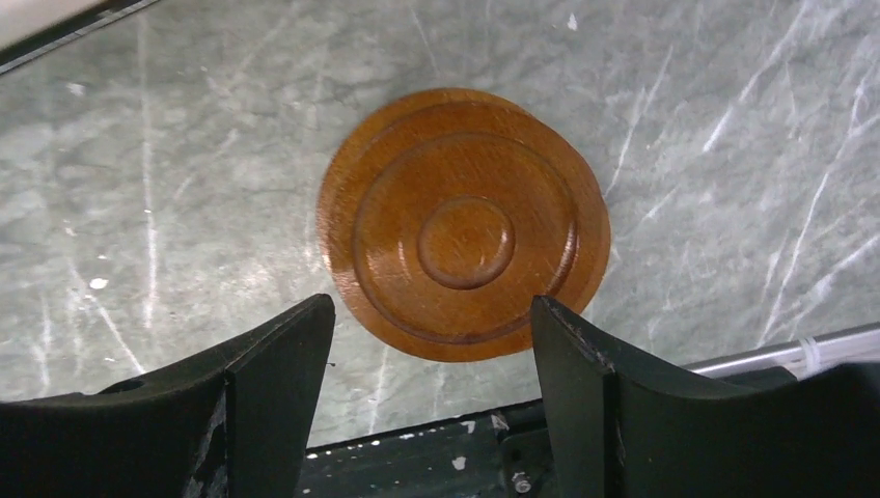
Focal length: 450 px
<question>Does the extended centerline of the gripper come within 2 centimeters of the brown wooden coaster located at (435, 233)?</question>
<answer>yes</answer>
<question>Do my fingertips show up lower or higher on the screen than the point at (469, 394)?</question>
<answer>higher</answer>
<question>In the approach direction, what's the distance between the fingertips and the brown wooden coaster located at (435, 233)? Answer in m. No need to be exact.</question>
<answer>0.04 meters</answer>
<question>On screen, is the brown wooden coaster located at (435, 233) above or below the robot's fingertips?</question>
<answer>above</answer>
